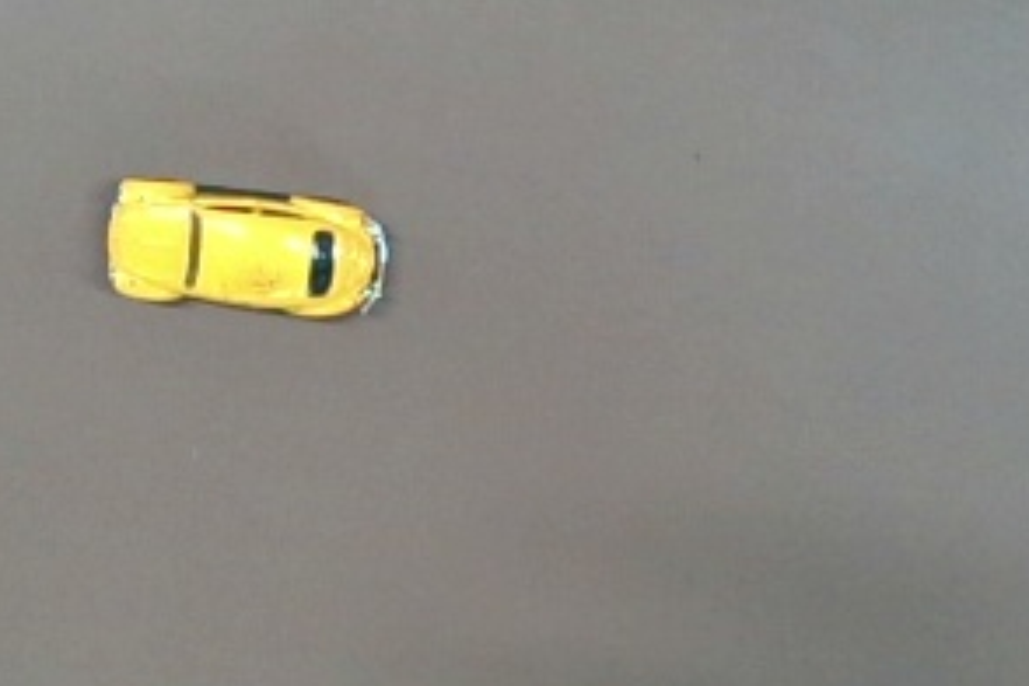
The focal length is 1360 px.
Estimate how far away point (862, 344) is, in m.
0.55
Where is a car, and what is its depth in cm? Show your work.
Pixel: (285, 253)
Endpoints: (111, 235), (386, 264)
Size in the image = √((386 - 111)² + (264 - 235)²) = 277 px
Real size ≈ 10.8 cm
Distance from the camera = focal length × real size / size in the image = 1360 × 10.8 / 277 = 53.0 cm
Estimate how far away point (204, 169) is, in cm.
55.2
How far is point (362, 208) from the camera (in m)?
0.55
